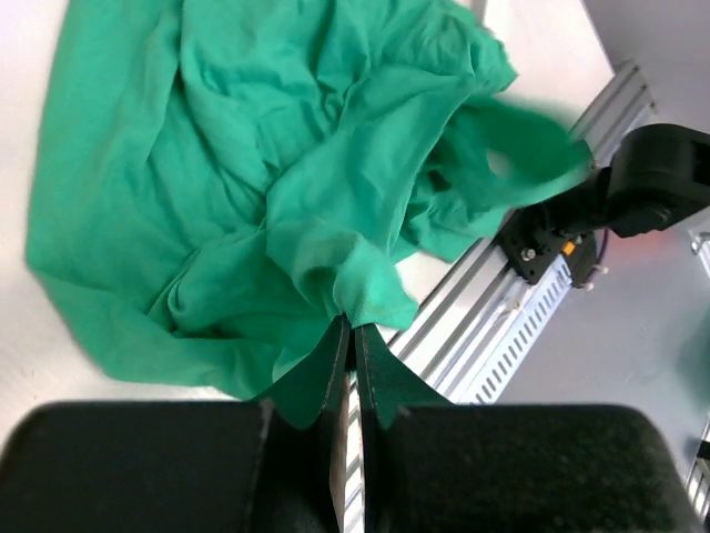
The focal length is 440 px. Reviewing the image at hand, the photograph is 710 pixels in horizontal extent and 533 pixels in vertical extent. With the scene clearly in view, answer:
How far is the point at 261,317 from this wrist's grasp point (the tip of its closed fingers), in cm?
13.8

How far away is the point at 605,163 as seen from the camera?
56.2cm

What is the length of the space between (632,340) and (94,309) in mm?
606

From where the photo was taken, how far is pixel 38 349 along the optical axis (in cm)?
24.2

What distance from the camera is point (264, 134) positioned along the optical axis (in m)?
0.309

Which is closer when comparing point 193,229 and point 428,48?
point 193,229

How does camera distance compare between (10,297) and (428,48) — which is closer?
(10,297)

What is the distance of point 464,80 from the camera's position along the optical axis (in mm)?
352

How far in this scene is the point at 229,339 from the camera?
10.80 inches

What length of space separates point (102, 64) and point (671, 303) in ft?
2.410

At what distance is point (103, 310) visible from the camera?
0.797 feet

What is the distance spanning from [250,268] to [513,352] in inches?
11.63

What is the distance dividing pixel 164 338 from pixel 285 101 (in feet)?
0.622

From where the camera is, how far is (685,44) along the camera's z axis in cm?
57.0

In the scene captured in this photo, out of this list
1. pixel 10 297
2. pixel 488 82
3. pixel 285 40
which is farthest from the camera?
pixel 488 82

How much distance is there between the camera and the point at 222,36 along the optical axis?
0.276 m

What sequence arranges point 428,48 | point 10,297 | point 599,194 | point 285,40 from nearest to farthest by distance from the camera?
point 10,297 < point 285,40 < point 428,48 < point 599,194

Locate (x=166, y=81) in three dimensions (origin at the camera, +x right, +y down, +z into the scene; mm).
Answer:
(-117, -118, 265)

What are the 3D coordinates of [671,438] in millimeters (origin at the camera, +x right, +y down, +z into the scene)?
(440, 230, 602)

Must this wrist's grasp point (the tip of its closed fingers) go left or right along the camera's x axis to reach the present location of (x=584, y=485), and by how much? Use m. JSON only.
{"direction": "right", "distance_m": 0.018}

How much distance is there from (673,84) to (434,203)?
504mm

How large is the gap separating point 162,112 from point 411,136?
166mm

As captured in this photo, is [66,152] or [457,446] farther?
[66,152]

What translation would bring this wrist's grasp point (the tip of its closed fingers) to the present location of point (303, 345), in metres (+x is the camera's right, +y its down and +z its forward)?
(-0.031, 0.027, 0.115)

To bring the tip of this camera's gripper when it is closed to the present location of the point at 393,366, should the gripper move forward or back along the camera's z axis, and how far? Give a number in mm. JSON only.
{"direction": "back", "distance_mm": 52}

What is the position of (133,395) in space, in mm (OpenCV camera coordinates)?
(-138, 75, 266)

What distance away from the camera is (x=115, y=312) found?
0.793ft
